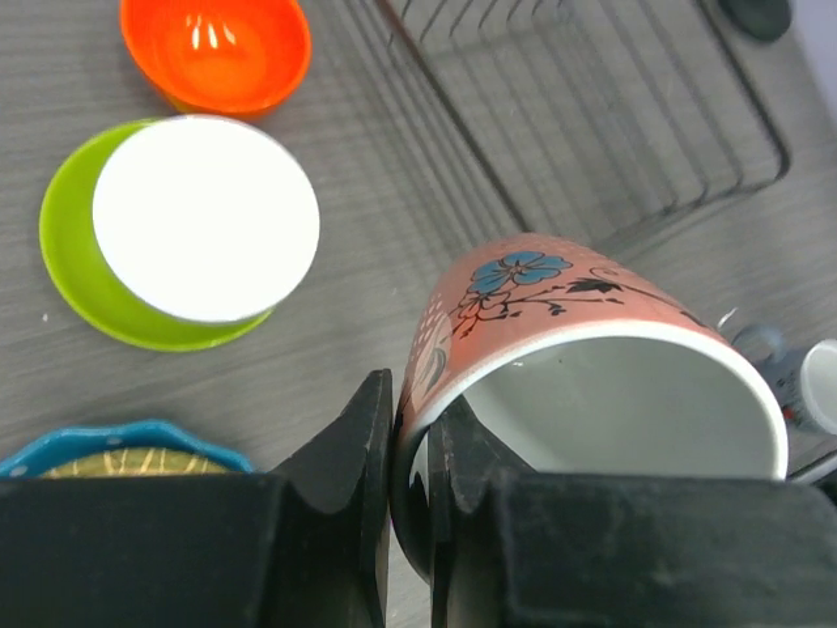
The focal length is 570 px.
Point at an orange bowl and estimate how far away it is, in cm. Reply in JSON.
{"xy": [219, 51], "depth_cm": 37.5}
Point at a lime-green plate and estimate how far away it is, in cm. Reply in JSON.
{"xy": [96, 293], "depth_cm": 33.0}
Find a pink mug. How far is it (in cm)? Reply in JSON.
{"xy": [611, 389], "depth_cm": 15.6}
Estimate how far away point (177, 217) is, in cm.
30.1
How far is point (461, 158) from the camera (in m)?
0.456
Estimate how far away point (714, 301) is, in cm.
52.0
